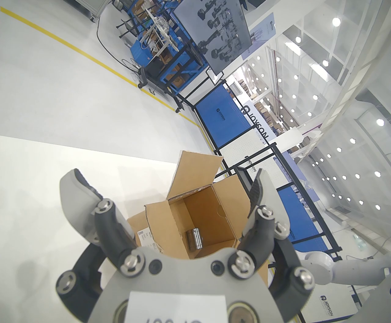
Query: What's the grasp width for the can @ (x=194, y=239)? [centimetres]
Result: 6.0 centimetres
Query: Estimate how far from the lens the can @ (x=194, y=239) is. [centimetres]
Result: 53.8 centimetres
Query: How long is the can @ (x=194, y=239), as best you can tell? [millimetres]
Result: 87 millimetres
